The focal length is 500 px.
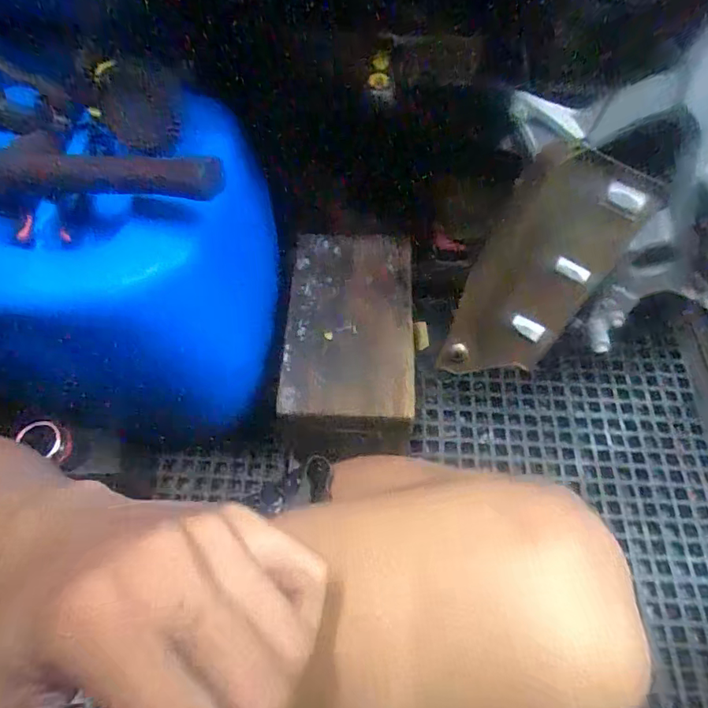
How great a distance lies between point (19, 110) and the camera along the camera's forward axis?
436 millimetres

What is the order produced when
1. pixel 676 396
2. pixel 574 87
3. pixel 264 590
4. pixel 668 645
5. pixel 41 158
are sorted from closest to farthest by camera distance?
pixel 264 590 → pixel 41 158 → pixel 574 87 → pixel 668 645 → pixel 676 396

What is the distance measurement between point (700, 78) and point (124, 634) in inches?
24.78

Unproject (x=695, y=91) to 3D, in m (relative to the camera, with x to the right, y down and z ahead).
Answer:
(0.341, -0.262, 0.491)

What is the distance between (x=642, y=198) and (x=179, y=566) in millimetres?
528

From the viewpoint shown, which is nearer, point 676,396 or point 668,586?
point 668,586

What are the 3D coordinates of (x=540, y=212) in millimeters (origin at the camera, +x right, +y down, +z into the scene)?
(207, -158, 552)

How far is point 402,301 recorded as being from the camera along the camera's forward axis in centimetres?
65.7

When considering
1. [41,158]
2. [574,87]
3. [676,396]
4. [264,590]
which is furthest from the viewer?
[676,396]

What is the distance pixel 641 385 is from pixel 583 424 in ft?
0.383

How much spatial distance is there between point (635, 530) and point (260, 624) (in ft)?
2.324

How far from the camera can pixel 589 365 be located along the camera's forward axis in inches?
31.71

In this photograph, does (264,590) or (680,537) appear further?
(680,537)

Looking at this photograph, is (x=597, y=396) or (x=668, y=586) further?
(x=597, y=396)

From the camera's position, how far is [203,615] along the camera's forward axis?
0.149 meters

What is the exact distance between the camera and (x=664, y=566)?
691mm

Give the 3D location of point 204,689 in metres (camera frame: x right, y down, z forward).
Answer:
(-0.039, 0.088, 0.136)

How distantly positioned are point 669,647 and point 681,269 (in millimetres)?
474

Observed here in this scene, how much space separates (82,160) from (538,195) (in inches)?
17.61

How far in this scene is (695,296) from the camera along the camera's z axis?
26.07 inches

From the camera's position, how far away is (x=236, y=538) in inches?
7.09

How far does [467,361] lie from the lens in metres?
0.673

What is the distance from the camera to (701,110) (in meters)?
0.506
